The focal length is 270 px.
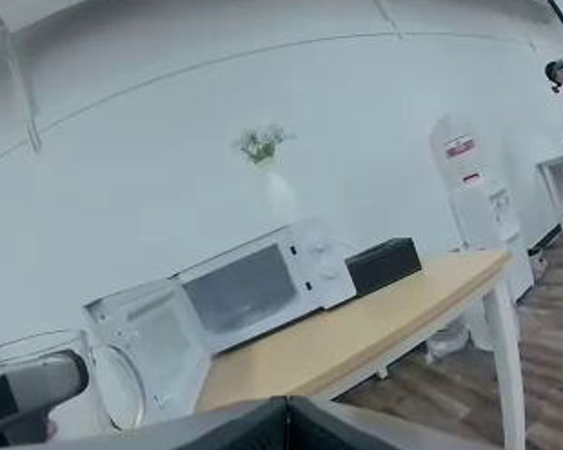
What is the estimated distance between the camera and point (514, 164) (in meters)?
2.07

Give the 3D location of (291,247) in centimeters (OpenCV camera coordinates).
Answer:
(2.7, 6.0, 72.5)

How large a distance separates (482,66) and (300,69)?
1.95 meters

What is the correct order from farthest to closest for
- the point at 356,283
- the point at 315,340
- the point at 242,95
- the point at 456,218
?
the point at 456,218
the point at 242,95
the point at 356,283
the point at 315,340

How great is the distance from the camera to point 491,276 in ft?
1.75

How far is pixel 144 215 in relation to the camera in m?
1.38

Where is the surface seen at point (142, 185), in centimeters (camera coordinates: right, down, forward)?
(-74.6, -22.3, 140.2)

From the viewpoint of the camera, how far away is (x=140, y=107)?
146.9cm

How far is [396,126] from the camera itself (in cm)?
180.5

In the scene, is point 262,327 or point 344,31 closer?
point 262,327

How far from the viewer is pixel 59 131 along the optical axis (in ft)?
4.43

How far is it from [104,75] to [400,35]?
7.227ft

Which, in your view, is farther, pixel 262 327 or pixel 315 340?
pixel 262 327

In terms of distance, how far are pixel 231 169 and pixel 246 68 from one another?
698 millimetres

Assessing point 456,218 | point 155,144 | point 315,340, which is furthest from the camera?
point 456,218

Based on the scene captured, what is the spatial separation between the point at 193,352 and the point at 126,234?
3.251ft

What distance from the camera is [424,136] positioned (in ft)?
6.06

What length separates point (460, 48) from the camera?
2139mm

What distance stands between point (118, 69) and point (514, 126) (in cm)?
331.3

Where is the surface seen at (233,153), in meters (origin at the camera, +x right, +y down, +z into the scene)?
(-0.270, -0.407, 1.535)

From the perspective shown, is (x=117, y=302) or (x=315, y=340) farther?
(x=315, y=340)

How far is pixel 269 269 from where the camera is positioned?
72.0 cm

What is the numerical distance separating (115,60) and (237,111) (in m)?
0.87
